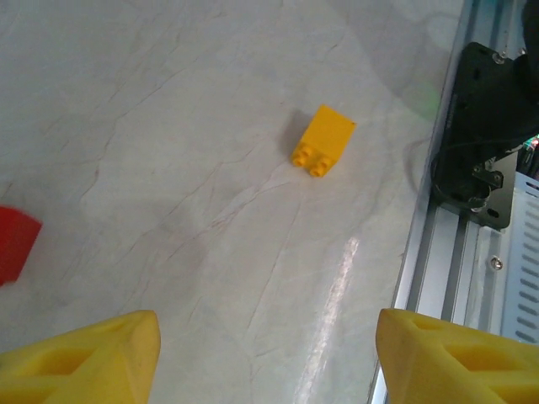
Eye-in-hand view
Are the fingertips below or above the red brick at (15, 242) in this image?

The fingertips appear below the red brick at (15, 242) in the image.

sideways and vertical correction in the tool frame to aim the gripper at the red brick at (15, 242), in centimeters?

It's 14.8 centimeters left and 3.4 centimeters down.

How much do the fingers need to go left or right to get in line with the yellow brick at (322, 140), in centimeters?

Probably 4.2 centimeters right.

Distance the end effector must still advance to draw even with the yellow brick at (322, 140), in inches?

6.7 inches in the pointing direction.

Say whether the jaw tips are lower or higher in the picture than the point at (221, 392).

In the picture, the jaw tips appear higher than the point at (221, 392).

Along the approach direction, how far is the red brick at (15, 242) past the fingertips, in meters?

0.096 meters along the approach axis.

